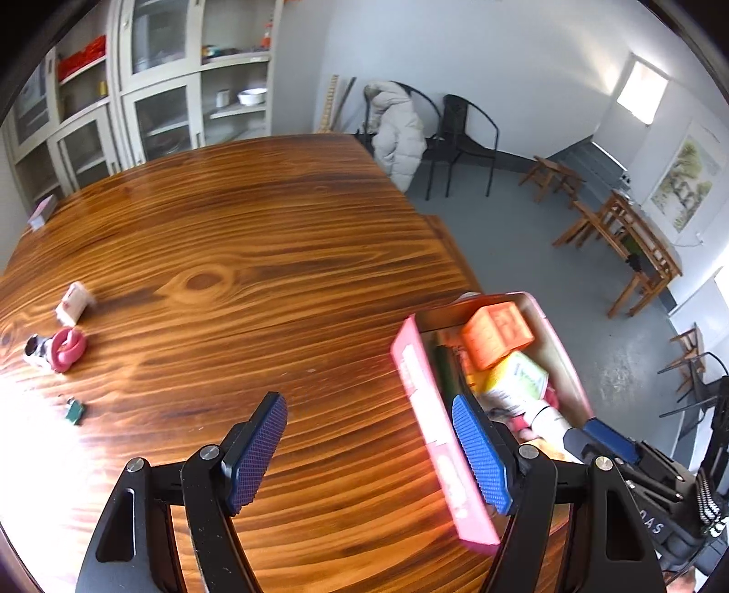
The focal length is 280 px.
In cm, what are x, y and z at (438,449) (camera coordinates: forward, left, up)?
(22.0, -6.0, -11.1)

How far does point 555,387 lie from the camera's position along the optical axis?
28.0 cm

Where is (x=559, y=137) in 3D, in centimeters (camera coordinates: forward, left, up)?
(234.9, -239.5, 230.9)

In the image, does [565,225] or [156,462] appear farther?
[565,225]

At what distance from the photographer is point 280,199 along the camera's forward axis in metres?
0.40

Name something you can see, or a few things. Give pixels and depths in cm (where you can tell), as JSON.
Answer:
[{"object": "small pale box", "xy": [73, 304]}, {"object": "tiny green clip", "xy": [74, 410]}, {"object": "pink container", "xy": [438, 460], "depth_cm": 22.3}, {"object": "pink ring", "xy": [68, 348]}, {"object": "desk", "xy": [254, 256], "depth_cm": 32.7}]

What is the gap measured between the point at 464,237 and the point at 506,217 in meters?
0.67

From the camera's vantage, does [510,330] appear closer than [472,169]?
Yes

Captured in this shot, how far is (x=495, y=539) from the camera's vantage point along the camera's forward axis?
0.486 ft

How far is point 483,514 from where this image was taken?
0.528 ft

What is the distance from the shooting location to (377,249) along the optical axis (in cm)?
37.4

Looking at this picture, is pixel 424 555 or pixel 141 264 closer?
pixel 424 555

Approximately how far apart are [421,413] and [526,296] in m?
0.19

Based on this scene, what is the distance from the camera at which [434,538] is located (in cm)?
19.3

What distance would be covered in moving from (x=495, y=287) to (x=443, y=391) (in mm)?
1452

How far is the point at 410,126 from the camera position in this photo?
1.38m

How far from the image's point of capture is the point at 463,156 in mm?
2325

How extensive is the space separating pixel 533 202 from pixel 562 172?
1.798 feet
